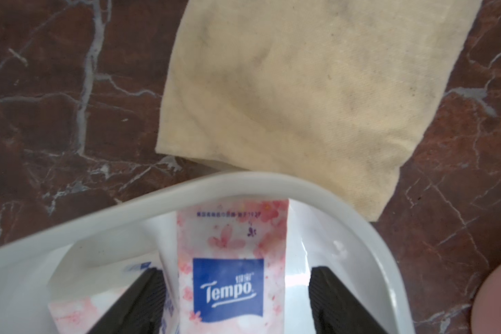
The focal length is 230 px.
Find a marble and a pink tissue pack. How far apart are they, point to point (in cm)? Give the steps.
Marble: pixel (42, 28), depth: about 12.3 cm
Pink tissue pack: pixel (232, 233), depth: about 10.4 cm
Difference across the image: about 14.0 cm
Depth difference = 12.3 - 10.4 = 1.9 cm
Straight-line distance = sqrt(difference across the image^2 + depth difference^2) = sqrt(14.0^2 + 1.9^2) = 14.1 cm
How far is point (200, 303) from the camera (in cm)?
10.8
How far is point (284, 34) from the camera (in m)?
0.118
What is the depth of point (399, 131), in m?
0.122
